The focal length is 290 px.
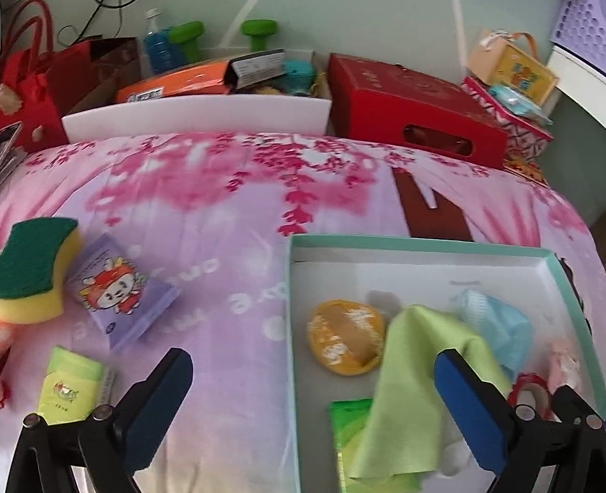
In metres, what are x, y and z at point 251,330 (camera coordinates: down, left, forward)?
(0.055, 0.034, 0.184)

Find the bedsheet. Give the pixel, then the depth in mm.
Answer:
[219, 237], 230 mm

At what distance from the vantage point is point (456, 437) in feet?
0.471

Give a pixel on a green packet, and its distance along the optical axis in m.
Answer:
[349, 454], 0.120 m

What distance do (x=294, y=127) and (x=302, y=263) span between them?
0.223 m

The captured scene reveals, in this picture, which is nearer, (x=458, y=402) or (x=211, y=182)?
(x=458, y=402)

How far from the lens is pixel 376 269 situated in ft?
0.746

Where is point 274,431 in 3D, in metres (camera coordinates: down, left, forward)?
(0.107, 0.017, 0.144)

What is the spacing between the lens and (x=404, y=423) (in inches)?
4.75

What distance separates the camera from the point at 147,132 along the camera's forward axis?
339 millimetres

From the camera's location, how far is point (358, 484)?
10.8cm

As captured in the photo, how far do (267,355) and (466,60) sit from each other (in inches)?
30.34

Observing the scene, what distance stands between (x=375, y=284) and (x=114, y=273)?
0.640 ft

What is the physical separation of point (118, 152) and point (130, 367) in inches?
10.40

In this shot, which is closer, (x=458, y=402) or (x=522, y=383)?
(x=458, y=402)

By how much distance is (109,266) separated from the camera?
178mm

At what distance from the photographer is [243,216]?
247 millimetres

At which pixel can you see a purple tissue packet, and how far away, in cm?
(118,292), 16.4 cm

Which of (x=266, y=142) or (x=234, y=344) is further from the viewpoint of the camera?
(x=266, y=142)

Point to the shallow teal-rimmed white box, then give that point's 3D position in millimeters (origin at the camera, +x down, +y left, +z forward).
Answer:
[416,245], at (-2, -90, 220)

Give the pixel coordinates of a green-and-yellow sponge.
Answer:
(28, 269)

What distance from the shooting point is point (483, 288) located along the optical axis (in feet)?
0.738
